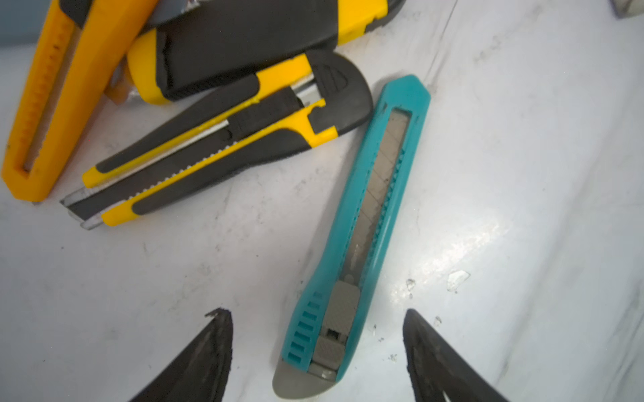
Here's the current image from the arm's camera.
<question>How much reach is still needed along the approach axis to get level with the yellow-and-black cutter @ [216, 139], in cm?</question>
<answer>4.3</answer>
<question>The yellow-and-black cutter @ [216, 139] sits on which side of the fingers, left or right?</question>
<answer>left</answer>
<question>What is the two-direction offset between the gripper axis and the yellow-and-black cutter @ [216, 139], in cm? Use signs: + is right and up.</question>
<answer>[-4.8, 6.2]</answer>
